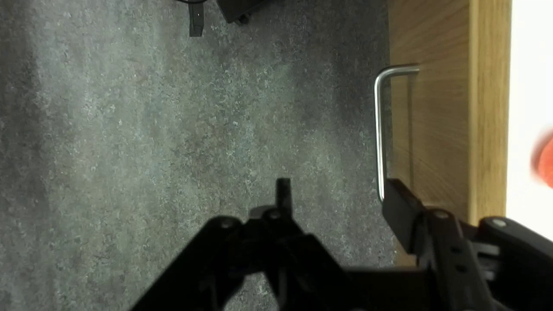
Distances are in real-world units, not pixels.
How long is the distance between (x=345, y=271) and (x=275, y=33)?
0.99m

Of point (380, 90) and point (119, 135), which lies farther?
point (119, 135)

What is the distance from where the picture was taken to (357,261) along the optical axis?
43.53 inches

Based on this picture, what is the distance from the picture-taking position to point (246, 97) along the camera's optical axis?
1045 millimetres

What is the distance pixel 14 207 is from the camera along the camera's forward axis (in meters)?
1.22

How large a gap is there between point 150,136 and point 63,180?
0.39m

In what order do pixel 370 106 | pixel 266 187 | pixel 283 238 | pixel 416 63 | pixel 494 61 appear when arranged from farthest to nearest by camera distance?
pixel 266 187
pixel 370 106
pixel 416 63
pixel 494 61
pixel 283 238

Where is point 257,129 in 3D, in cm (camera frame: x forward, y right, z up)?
(106.5, -6.7, 8.8)

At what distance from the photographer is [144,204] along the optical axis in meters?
1.17

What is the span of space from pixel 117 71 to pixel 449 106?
1.13 m

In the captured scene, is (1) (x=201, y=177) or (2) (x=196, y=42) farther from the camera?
(1) (x=201, y=177)

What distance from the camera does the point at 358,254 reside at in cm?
110.2

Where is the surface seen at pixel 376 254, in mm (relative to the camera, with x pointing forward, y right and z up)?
(1092, 339, -339)

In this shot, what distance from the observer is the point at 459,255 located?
92mm

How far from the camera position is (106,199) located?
1.18 metres

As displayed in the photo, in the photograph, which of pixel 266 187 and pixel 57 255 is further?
pixel 57 255

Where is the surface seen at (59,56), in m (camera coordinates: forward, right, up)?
(1.084, -0.746, 0.339)

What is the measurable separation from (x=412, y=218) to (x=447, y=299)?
0.200 feet

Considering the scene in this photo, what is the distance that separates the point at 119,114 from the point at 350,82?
795 mm

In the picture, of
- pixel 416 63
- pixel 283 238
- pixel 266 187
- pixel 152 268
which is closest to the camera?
pixel 283 238

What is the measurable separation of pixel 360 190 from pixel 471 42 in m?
0.94

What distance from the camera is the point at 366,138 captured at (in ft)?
3.38

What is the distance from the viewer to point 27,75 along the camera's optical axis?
111.0 cm
